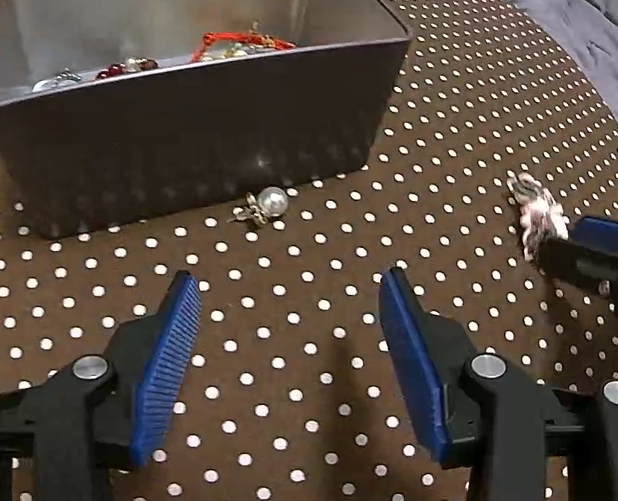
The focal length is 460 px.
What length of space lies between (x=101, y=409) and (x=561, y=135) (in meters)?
0.265

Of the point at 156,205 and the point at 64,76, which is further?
the point at 64,76

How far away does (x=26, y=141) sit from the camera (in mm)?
110

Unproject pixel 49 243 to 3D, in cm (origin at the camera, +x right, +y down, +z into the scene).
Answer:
(-9.5, 0.1, 15.1)

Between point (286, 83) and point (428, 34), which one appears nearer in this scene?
point (286, 83)

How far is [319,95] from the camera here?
144 mm

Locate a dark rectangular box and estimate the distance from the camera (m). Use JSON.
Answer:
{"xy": [183, 144], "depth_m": 0.139}

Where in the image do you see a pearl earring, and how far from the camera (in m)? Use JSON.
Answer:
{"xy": [266, 205], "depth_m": 0.169}

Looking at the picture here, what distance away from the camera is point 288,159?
0.167 m

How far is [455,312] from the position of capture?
167 mm

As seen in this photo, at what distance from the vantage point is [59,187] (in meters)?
0.132

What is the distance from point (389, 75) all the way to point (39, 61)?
0.159 m

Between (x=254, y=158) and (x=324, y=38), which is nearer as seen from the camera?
(x=254, y=158)

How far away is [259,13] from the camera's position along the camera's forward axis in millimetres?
204

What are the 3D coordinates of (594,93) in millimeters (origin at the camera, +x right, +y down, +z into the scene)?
(210, -103, 274)

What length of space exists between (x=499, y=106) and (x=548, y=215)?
8.9 cm

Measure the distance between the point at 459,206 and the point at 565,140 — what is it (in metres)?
0.103

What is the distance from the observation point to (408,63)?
0.243 metres

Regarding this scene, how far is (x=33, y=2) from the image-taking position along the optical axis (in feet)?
0.486
